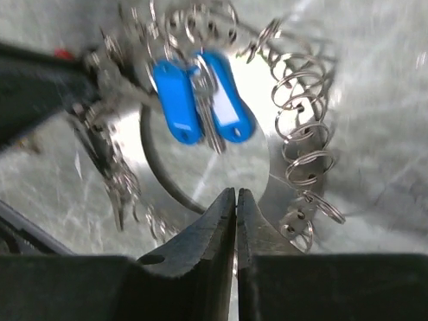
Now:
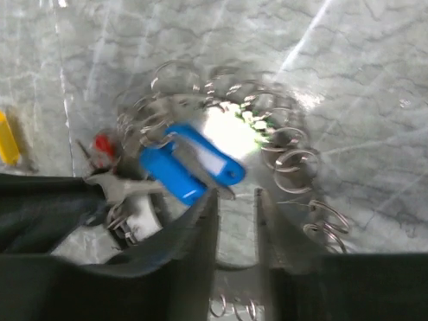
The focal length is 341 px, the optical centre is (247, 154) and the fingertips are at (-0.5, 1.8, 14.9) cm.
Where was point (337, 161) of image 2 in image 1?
[346, 129]
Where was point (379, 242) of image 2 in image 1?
[391, 218]
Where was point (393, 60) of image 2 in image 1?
[408, 10]
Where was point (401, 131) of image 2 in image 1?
[417, 91]
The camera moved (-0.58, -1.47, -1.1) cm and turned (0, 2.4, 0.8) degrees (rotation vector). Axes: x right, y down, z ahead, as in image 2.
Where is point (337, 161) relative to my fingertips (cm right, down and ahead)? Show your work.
Same point in image 1: (346, 129)
Lens distortion: small
Corrected for the turn = (346, 129) rotated by (0, -2.4, -0.8) degrees = (330, 128)
Disparity in y = 128 - 161 = -33 px
Pixels from centre = 128 - 154 = -26 px
Depth = (focal length × move down - pixels from centre × move ahead) / disparity = (341 × (-1.47) - (-26) × (-1.1)) / (-33) = (-501.27 - 28.6) / (-33) = -529.87 / (-33) = 16.1 cm
Right of the camera = (x - centre x) × depth / focal length = (337 - 247) × 16.1 / 341 = 4.2 cm
Down from the camera = (y - centre y) × depth / focal length = (161 - 154) × 16.1 / 341 = 0.3 cm
Offset = (right, down, depth) - fingertips = (4.2, 0.3, 16.1) - (-0.5, 1.8, 14.9) = (4.7, -1.5, 1.2) cm
Would closing now pinch that exact spot? no
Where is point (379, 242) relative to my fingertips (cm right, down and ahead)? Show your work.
Same point in image 1: (391, 218)
Lens distortion: small
Corrected for the turn = (391, 218) rotated by (0, -2.4, -0.8) degrees = (375, 215)
Disparity in y = 215 - 242 = -27 px
Pixels from centre = 215 - 154 = 61 px
Depth = (focal length × move down - pixels from centre × move ahead) / disparity = (341 × (-1.47) - 61 × (-1.1)) / (-27) = (-501.27 - (-67.1)) / (-27) = -434.17 / (-27) = 16.1 cm
Right of the camera = (x - centre x) × depth / focal length = (379 - 247) × 16.1 / 341 = 6.2 cm
Down from the camera = (y - centre y) × depth / focal length = (242 - 154) × 16.1 / 341 = 4.2 cm
Offset = (right, down, depth) - fingertips = (6.2, 4.2, 16.1) - (-0.5, 1.8, 14.9) = (6.7, 2.4, 1.2) cm
Would closing now pinch that exact spot? no
